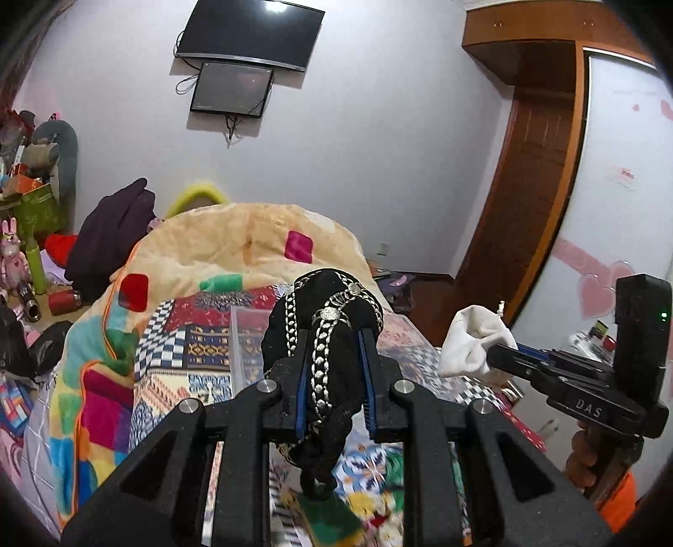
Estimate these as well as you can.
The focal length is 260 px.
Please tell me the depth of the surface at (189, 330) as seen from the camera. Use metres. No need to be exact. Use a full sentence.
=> The camera sees the surface at (189, 330) at a depth of 0.32 m.
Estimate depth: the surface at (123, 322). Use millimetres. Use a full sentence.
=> From the lens, the surface at (123, 322) is about 400 mm away.
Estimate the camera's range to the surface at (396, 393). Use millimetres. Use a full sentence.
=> The surface at (396, 393) appears at a camera distance of 71 mm.
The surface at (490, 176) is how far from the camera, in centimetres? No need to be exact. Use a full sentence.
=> The z-distance from the camera to the surface at (490, 176) is 190 cm.
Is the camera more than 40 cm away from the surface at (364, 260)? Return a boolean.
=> True
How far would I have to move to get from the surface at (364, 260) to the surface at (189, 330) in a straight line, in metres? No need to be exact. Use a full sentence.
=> As the crow flies, the surface at (364, 260) to the surface at (189, 330) is 0.65 m.
